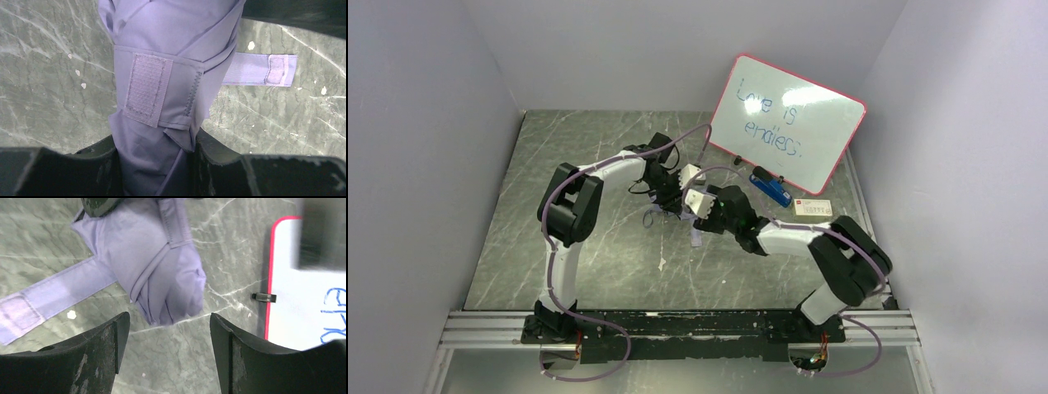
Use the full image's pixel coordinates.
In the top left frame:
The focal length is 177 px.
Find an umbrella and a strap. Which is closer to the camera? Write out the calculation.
Umbrella: pixel (163, 81), depth ≈ 7.5 cm
Strap: pixel (261, 69), depth ≈ 16.1 cm
Depths: 7.5 < 16.1
Answer: umbrella
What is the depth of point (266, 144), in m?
0.180
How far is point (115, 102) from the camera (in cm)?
14.7
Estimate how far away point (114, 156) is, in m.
0.072
